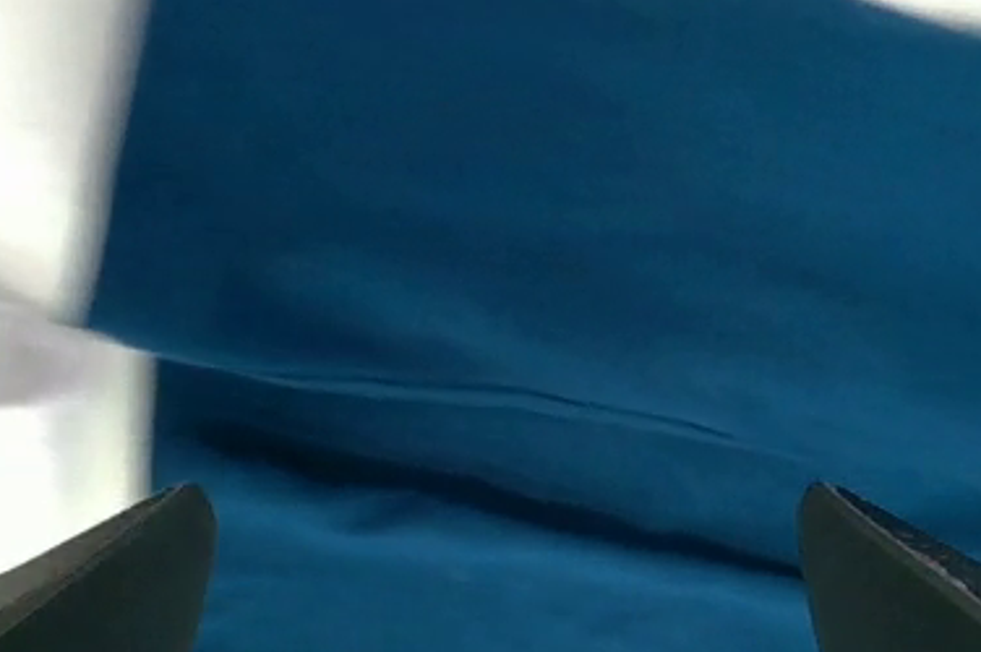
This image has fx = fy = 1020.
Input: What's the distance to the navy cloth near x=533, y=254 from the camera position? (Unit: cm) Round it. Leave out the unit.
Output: 21
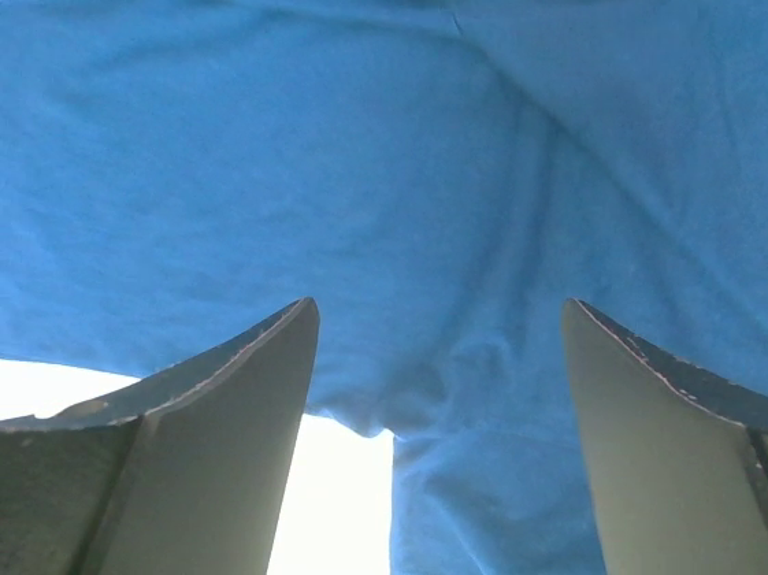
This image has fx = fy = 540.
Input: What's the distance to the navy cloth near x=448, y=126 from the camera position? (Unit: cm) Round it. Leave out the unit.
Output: 28
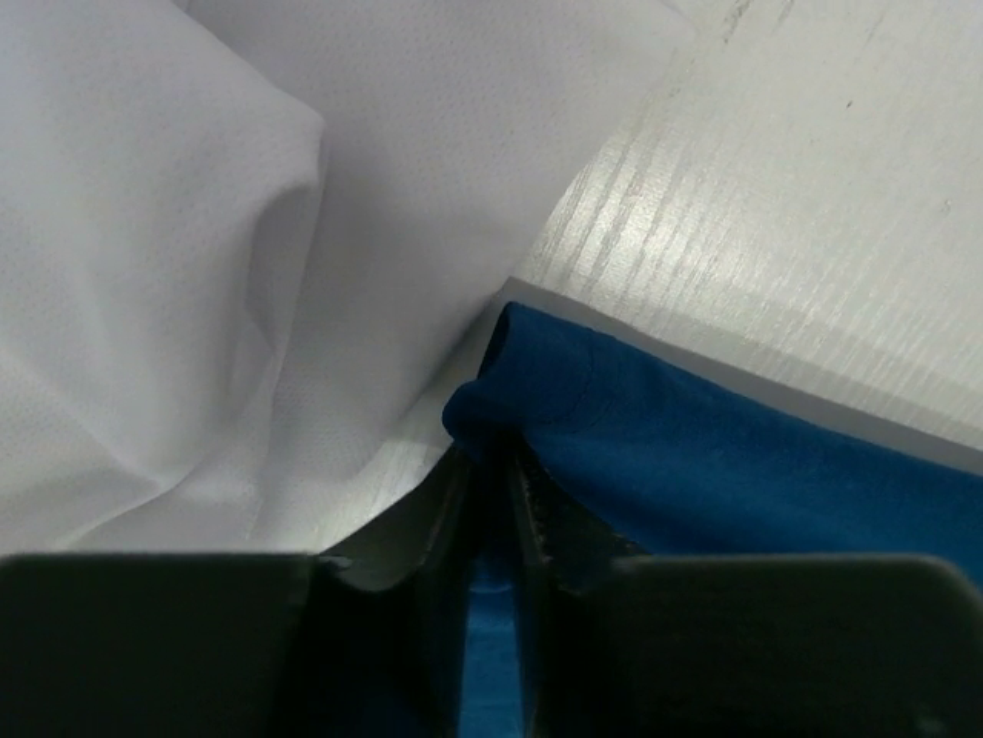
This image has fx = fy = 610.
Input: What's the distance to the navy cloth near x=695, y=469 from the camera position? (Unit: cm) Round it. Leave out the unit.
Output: 15
